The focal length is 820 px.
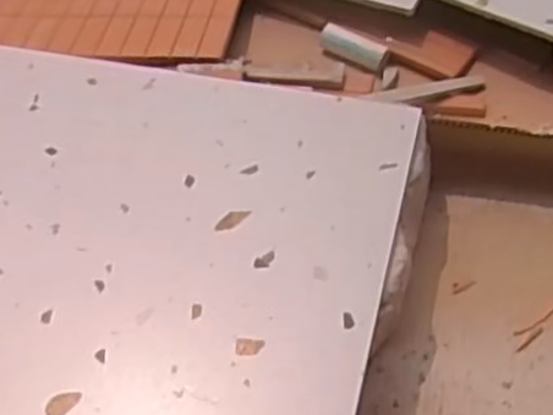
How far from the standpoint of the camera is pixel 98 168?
2.146 ft

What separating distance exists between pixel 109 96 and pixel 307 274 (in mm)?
236

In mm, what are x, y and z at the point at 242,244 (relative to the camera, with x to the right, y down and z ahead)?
(-22, 27, 601)

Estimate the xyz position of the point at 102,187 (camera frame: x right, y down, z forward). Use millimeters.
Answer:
(-128, -15, 643)

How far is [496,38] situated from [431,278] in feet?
0.88

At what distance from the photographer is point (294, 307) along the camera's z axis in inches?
22.33

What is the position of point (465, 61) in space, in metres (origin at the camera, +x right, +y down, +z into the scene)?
(0.188, -0.144, 0.793)

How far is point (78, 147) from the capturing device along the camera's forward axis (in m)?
0.67

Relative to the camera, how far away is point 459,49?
795 millimetres

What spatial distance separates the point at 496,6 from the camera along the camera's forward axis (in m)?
0.77

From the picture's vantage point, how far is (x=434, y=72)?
2.601 feet

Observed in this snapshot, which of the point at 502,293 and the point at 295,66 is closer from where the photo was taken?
the point at 502,293

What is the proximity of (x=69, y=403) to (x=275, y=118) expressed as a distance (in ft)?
0.86

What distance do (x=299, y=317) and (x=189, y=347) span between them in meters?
0.07

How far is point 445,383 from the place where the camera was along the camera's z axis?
2.076 feet

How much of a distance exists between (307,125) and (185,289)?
16.4 centimetres

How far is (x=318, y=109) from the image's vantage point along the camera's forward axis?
65.8 cm

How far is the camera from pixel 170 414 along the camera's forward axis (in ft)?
1.75

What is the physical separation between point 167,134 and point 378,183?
173 mm
